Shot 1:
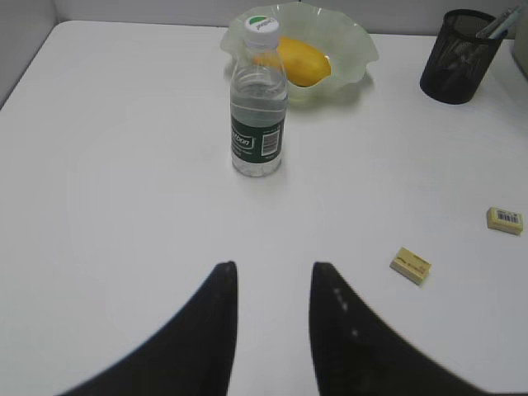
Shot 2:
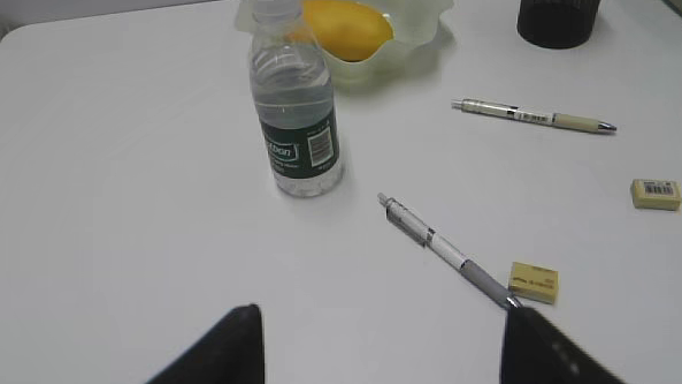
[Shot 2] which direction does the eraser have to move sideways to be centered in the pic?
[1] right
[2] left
2

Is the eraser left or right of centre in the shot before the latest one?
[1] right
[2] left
1

